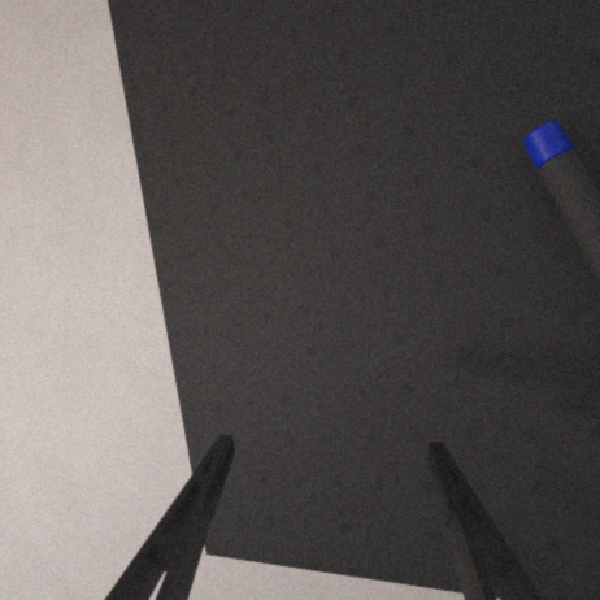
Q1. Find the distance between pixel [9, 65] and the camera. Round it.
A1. About 32 centimeters

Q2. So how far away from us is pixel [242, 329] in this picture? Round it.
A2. About 21 centimeters

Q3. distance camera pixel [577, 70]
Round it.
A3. About 13 centimeters

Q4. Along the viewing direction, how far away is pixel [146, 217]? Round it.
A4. About 25 centimeters

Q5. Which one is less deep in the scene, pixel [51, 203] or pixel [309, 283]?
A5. Pixel [309, 283]

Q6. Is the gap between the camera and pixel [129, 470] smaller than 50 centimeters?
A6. Yes

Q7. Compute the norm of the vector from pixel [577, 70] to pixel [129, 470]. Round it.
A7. About 35 centimeters

